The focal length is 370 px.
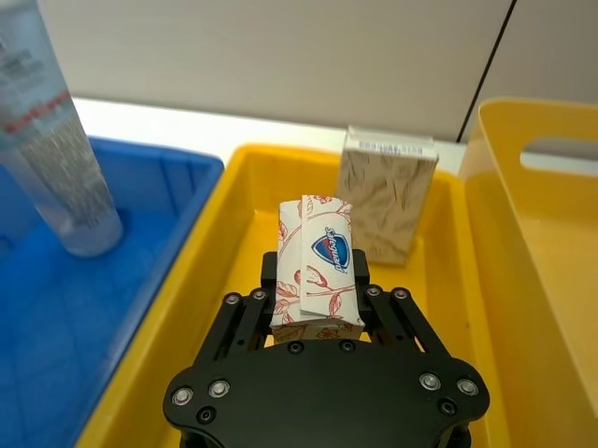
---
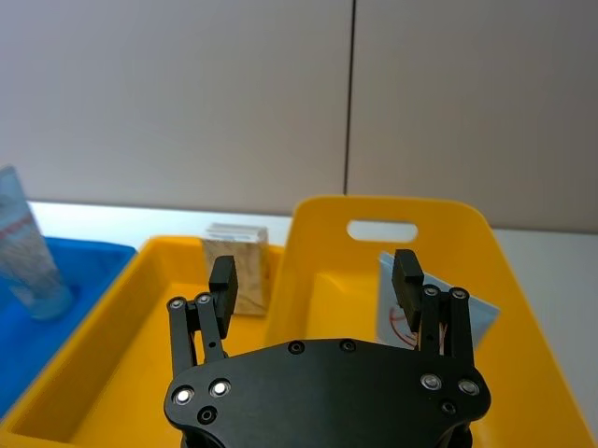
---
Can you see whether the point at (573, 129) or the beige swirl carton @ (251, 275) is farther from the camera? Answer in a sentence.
For the point at (573, 129) versus the beige swirl carton @ (251, 275), the deeper object is the point at (573, 129).
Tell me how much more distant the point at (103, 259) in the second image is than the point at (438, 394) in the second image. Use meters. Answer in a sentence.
Relative to the camera, the point at (103, 259) in the second image is deeper than the point at (438, 394) in the second image by 0.333 m.
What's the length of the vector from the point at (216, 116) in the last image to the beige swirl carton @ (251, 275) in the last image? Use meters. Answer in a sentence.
The real-world distance between the point at (216, 116) in the last image and the beige swirl carton @ (251, 275) in the last image is approximately 0.254 m.
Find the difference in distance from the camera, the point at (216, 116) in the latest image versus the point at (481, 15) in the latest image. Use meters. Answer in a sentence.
Behind the point at (481, 15) in the latest image, at a greater camera distance, sits the point at (216, 116) in the latest image, by 0.111 m.
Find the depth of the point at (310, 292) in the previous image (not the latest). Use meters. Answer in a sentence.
The point at (310, 292) in the previous image (not the latest) sits 0.151 m from the camera.
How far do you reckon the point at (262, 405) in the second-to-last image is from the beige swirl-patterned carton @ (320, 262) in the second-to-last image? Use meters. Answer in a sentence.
From the point at (262, 405) in the second-to-last image to the beige swirl-patterned carton @ (320, 262) in the second-to-last image it is 0.068 m.
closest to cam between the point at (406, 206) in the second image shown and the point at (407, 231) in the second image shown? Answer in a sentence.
When the point at (406, 206) in the second image shown and the point at (407, 231) in the second image shown are compared by distance to the camera, the closer is the point at (406, 206) in the second image shown.
